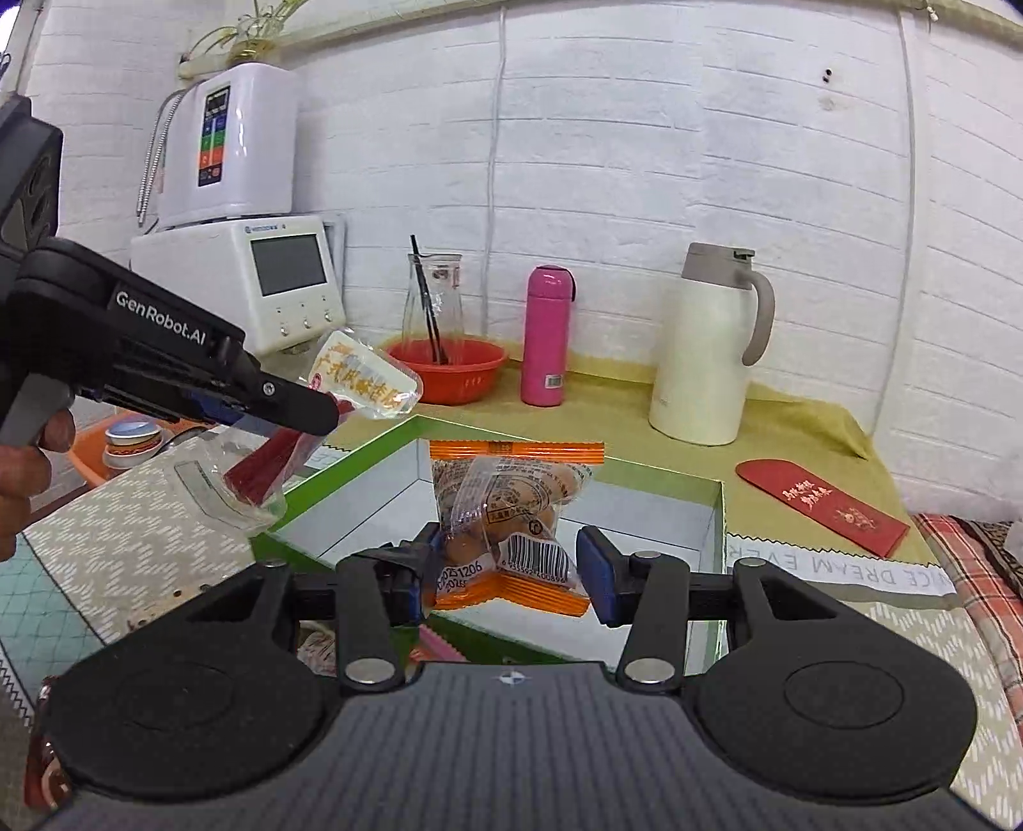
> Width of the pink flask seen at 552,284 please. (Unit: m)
It measures about 0.06 meters.
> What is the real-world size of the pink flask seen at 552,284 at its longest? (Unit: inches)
Probably 8 inches.
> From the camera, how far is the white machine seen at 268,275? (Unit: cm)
It's about 67 centimeters away.
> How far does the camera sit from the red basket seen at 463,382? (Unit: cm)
Looks like 65 centimeters.
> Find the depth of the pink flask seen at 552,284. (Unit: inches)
Approximately 25 inches.
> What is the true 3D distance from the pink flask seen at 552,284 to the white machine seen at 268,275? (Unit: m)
0.45 meters
